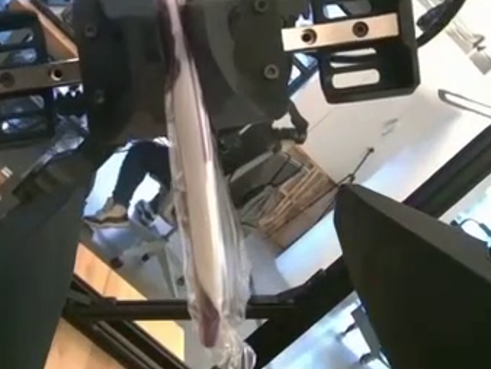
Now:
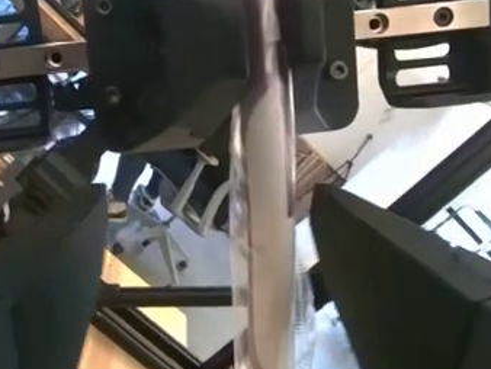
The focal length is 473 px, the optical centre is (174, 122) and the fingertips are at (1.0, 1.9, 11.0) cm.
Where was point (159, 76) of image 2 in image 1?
[128, 81]
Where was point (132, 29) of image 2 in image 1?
[111, 46]
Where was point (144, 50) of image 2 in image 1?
[118, 61]
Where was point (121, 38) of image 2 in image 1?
[103, 53]
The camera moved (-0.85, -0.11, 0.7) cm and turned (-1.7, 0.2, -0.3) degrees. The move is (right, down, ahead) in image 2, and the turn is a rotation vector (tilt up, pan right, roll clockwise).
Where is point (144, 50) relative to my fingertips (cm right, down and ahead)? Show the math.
Match in image 1: (118, 61)
Lens distortion: small
Corrected for the turn = (118, 61) rotated by (1.7, -0.2, 0.3) degrees = (116, 46)
Shift in x = 116 − 144 = -28 px
Pixels from centre = 116 − 174 = -58 px
Depth = (focal length × move right − pixels from centre × move ahead) / shift = (473 × (-0.85) − (-58) × 0.7) / (-28) = (-402.05 − (-40.6)) / (-28) = -361.45 / (-28) = 12.9 cm
Right of the camera = (x − centre x) × depth / focal length = (144 − 174) × 12.9 / 473 = -0.8 cm
Down from the camera = (y − centre y) × depth / focal length = (50 − 122) × 12.9 / 473 = -2.0 cm
Offset = (right, down, depth) − fingertips = (-0.8, -2.0, 12.9) − (1.0, 1.9, 11.0) = (-1.8, -3.9, 1.9) cm
Between the fingers? no
